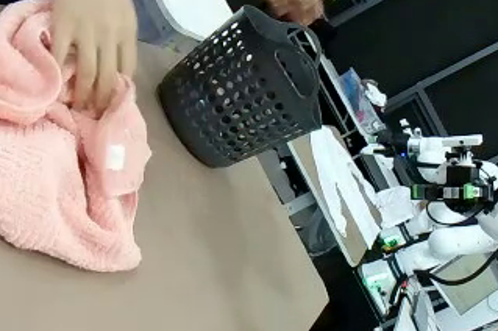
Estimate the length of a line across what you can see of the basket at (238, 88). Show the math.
Actual size ≈ 21.2 cm
Edge pixels: (218, 29), (269, 149)
Apparent size = √((269 − 218)² + (149 − 29)²) = 130 px
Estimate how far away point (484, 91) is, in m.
4.09
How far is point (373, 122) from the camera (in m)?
3.95
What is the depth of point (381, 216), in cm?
296.8
